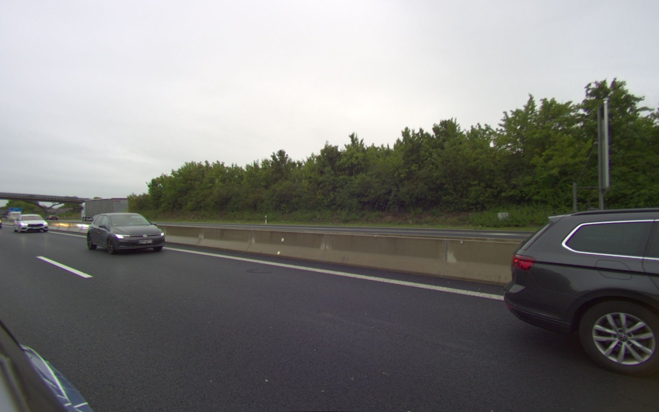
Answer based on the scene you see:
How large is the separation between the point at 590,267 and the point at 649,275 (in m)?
0.39

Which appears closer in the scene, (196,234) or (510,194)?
(196,234)

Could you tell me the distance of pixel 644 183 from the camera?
25402 millimetres

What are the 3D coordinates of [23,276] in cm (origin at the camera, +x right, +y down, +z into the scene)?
(-729, 169, 831)

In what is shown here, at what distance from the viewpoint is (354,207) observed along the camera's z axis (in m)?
39.6

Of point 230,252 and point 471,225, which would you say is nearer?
point 230,252

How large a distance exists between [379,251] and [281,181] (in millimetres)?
44570

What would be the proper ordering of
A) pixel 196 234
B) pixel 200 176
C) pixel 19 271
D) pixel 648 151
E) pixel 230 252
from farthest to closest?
pixel 200 176 → pixel 648 151 → pixel 196 234 → pixel 230 252 → pixel 19 271

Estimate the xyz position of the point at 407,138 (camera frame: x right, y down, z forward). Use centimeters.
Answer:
(986, -761, 4047)

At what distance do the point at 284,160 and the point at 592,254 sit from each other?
2021 inches

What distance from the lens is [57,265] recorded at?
987 cm

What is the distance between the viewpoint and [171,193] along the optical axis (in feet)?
212

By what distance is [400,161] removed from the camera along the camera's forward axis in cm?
3744

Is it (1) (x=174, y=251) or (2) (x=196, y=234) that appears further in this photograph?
(2) (x=196, y=234)

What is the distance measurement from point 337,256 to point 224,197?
48958 millimetres

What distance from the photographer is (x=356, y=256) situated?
890cm

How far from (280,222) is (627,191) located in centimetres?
3399

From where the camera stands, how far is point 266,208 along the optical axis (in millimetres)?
48979

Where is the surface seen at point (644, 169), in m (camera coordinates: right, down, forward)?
(24.17, -2.57, 25.86)

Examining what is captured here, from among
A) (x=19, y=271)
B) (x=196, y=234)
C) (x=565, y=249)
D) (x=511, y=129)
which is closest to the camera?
(x=565, y=249)

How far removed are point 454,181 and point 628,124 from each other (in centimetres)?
1356

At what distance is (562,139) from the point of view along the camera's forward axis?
28.1m

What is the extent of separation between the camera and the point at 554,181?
2931 cm
